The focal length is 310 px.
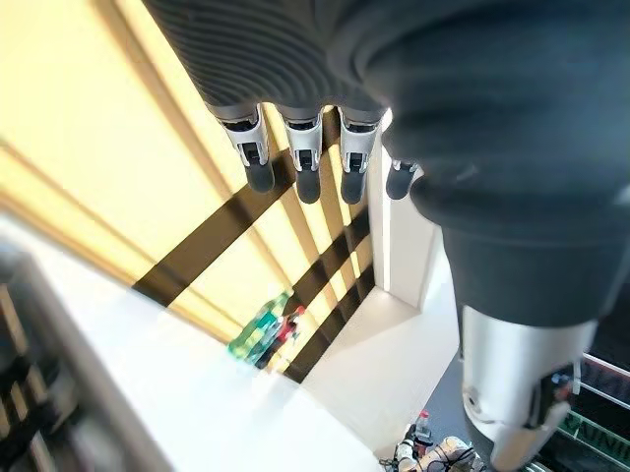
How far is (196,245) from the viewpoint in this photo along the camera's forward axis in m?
0.763

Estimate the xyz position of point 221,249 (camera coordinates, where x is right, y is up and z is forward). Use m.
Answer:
(-0.265, 0.013, 0.822)

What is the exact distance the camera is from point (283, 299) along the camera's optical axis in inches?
36.85

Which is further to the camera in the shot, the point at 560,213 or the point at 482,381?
the point at 482,381

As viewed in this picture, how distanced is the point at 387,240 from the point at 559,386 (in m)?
1.368

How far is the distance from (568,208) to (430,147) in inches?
1.15

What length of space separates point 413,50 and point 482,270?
55 millimetres

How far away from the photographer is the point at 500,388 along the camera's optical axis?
11.2 cm

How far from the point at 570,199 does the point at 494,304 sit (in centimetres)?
3.6

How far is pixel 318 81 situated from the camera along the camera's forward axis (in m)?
0.079

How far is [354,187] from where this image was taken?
175 mm

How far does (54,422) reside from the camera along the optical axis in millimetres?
220

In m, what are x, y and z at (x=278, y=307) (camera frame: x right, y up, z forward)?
(-0.129, -0.158, 0.913)

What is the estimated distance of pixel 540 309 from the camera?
0.266 ft

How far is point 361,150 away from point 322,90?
7.2cm

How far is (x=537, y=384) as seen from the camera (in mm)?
104

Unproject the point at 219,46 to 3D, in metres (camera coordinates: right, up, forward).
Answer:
(-0.024, 0.049, 0.073)

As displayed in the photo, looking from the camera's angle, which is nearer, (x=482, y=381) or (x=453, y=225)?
(x=453, y=225)

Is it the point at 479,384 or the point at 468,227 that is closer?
the point at 468,227

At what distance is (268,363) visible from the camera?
96.9 centimetres
